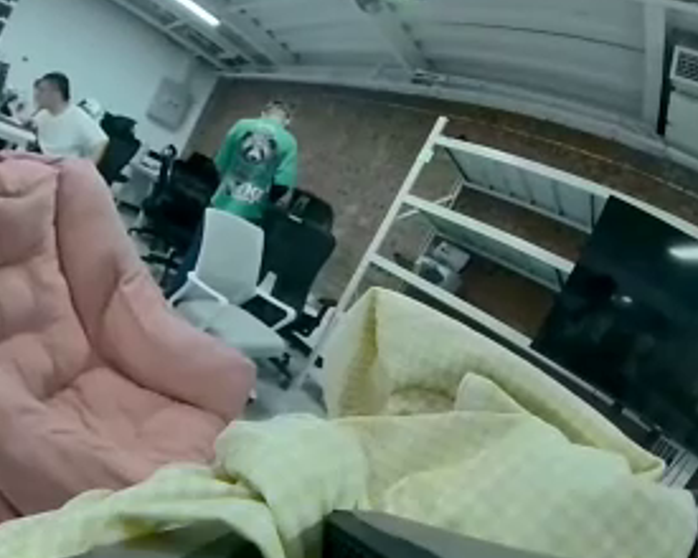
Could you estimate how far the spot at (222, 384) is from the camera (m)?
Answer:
0.826 metres
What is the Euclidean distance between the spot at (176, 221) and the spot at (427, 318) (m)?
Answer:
3.452 metres
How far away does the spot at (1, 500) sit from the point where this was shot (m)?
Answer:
0.333 metres
